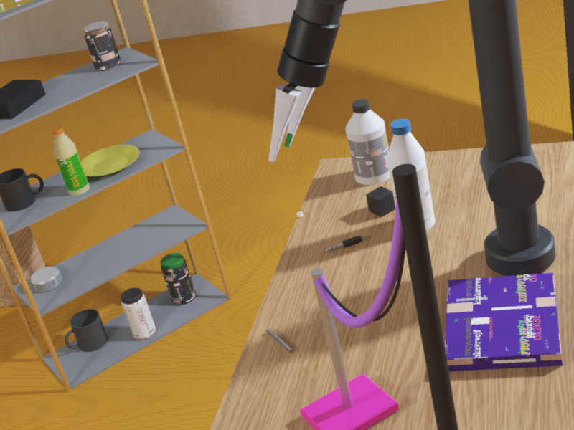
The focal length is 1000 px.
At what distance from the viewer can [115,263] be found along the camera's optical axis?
2.869m

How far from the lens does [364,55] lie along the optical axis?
14.833ft

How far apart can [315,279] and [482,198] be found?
0.584m

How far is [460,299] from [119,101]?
347.4 centimetres

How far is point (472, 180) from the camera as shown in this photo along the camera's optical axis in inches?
67.73

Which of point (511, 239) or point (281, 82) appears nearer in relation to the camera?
point (511, 239)

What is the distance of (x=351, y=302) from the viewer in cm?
149.0

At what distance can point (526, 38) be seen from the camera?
4.309 metres

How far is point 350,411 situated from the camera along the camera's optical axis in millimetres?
1266

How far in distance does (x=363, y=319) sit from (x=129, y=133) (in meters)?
3.349

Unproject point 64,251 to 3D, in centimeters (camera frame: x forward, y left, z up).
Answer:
(354.7, 79.2, -13.1)

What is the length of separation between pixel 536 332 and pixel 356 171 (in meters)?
0.563

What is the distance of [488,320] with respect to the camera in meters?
1.354

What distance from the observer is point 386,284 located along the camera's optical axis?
1001 millimetres

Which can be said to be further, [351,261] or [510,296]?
[351,261]

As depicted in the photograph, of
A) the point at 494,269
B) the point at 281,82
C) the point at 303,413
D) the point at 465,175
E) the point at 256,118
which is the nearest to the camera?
the point at 303,413

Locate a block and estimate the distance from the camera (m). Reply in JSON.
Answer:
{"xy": [380, 201], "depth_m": 1.665}

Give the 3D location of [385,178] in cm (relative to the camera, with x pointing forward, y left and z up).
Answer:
(177.9, -17.6, 6.5)

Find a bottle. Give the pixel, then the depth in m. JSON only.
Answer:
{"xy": [367, 145], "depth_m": 1.738}
